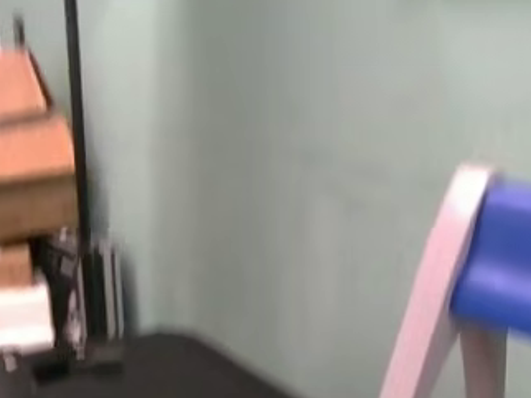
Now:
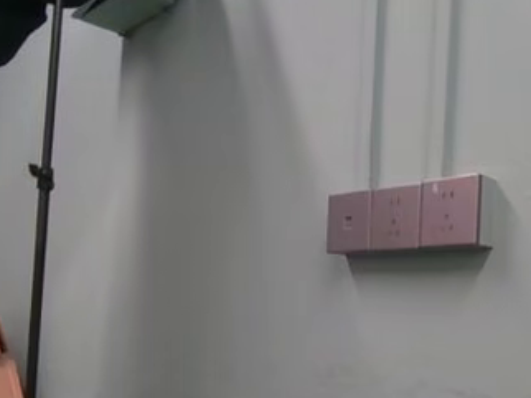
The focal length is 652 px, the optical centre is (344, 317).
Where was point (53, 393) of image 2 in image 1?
[107, 149]
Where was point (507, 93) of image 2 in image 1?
out of view
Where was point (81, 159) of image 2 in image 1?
out of view
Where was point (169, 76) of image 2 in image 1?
out of view
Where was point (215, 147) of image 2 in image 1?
out of view
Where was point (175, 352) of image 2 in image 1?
[231, 91]
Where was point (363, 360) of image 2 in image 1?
[449, 82]
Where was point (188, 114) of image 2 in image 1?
out of view
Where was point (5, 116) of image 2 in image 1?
out of view
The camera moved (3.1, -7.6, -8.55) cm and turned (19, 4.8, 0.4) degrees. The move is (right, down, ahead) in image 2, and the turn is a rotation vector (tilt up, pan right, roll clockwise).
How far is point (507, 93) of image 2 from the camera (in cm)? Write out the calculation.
In image 1: out of view, so can't triangulate
Depth by eye ≈ 79.6 cm
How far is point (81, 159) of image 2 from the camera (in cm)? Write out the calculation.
In image 1: out of view, so can't triangulate
Depth by eye ≈ 165.4 cm
